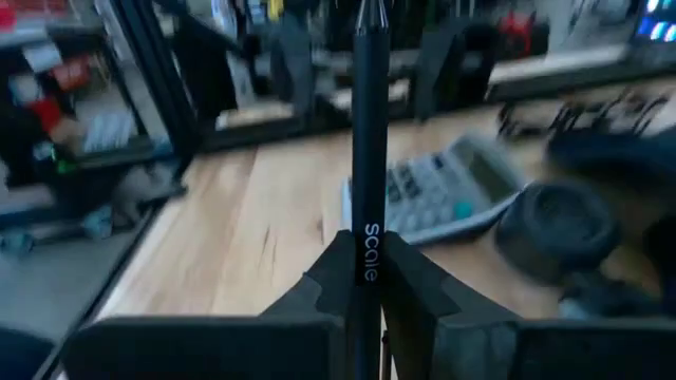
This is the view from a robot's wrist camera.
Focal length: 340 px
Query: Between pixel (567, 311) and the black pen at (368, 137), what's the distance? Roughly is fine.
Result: About 18 cm apart.
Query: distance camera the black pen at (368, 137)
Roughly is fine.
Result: The depth is 9 cm.
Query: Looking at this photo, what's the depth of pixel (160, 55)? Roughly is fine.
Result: Looks like 43 cm.
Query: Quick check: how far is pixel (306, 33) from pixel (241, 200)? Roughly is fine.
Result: I get 21 cm.
